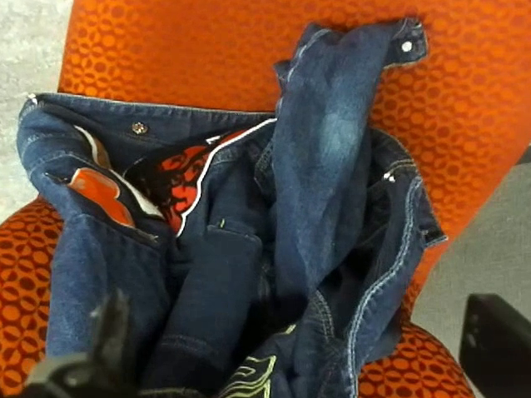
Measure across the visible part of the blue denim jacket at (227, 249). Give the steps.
True size ≈ 31.0 cm
Edge pixels: (53, 273), (435, 221)
Apparent size = √((435 - 53)² + (273 - 221)²) = 386 px
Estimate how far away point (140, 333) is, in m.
0.452
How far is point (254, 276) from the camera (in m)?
0.517
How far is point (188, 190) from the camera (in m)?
0.559
